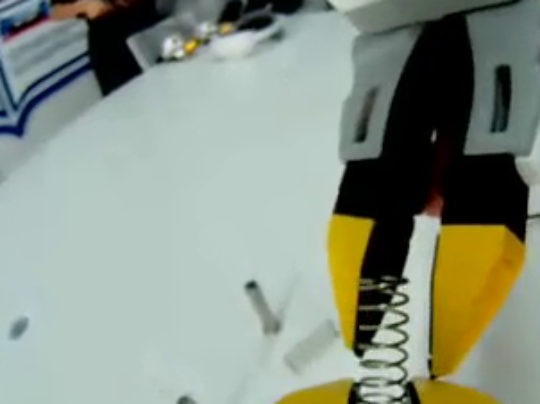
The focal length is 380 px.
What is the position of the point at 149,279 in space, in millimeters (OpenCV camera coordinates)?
(-140, 85, 411)

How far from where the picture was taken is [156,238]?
0.47 m

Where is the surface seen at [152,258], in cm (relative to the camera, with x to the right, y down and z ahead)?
(-14.3, 6.5, 43.9)

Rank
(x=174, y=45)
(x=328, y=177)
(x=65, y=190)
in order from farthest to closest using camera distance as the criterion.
(x=174, y=45) → (x=65, y=190) → (x=328, y=177)

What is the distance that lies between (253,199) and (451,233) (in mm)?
389

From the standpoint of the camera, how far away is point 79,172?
0.72m

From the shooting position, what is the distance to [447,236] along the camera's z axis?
9.9 centimetres

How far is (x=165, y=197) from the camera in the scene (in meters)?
0.54

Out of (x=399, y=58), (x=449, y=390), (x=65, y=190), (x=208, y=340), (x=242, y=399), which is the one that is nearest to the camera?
(x=449, y=390)

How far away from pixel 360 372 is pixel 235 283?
158 mm

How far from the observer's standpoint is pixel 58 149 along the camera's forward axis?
89.9cm

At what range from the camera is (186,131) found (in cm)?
72.1

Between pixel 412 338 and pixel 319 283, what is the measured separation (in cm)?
10.4

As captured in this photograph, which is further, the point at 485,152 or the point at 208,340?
the point at 208,340

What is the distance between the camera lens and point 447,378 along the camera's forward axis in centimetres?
23.4

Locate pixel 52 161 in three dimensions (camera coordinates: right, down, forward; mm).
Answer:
(-552, -95, 834)

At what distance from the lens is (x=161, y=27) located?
1419 mm

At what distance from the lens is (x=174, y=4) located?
247.7 cm

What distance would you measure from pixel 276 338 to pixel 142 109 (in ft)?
2.58

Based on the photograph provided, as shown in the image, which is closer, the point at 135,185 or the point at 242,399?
the point at 242,399

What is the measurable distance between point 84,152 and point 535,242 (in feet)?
2.85

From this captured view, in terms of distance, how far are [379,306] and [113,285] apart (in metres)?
0.38

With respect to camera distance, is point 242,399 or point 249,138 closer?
point 242,399
